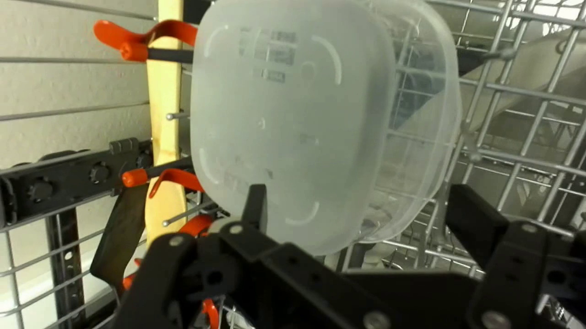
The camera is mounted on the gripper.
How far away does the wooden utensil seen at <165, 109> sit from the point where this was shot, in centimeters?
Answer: 32.5 cm
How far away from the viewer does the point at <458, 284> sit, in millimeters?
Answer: 92 mm
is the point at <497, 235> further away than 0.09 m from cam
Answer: yes
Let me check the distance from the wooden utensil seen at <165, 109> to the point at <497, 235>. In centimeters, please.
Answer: 29.4 cm
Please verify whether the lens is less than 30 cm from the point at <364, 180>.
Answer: yes
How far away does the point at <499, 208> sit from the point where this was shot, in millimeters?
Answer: 242 mm
